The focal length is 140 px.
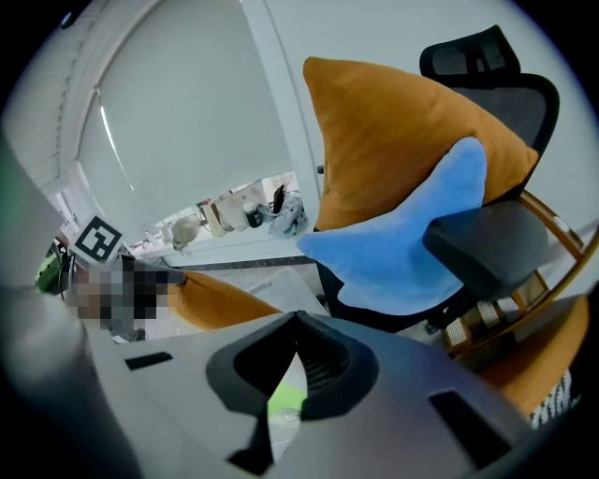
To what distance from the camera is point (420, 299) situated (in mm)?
138

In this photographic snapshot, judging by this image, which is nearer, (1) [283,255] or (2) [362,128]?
(2) [362,128]

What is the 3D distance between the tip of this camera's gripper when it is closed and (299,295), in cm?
56.2

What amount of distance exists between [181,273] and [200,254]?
1134 millimetres

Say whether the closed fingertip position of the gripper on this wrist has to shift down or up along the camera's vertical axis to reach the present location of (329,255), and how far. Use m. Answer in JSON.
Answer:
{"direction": "up", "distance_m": 0.036}

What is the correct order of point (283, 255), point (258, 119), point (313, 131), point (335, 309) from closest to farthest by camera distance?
point (335, 309) < point (313, 131) < point (258, 119) < point (283, 255)

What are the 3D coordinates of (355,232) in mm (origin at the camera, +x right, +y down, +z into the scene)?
(69, -11, 165)

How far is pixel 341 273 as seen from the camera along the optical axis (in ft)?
0.58

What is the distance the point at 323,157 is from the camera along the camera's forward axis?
566mm

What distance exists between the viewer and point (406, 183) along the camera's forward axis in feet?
0.43

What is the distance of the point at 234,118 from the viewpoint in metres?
0.62

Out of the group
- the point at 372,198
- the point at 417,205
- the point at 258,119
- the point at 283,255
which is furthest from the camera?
the point at 283,255

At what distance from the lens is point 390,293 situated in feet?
0.49

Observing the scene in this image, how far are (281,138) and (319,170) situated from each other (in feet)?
1.35

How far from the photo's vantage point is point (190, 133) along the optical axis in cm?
64.2

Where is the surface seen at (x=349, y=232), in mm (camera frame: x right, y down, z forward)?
(63, -12, 168)

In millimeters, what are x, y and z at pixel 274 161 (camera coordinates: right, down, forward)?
(-146, -499, 796)

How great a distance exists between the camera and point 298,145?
545 millimetres

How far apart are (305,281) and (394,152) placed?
2.914ft

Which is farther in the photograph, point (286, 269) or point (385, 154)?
point (286, 269)

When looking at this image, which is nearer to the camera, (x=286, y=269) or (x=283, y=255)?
(x=286, y=269)

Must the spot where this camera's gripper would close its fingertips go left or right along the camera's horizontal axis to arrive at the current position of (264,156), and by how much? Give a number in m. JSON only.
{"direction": "left", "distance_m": 0.202}

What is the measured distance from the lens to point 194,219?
109.7 centimetres

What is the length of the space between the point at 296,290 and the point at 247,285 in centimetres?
54.2

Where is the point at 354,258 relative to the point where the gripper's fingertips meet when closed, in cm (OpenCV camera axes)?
(7.2, -3.3, 5.1)

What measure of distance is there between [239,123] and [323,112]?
2.857ft

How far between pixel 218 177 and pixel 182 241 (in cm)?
63.1
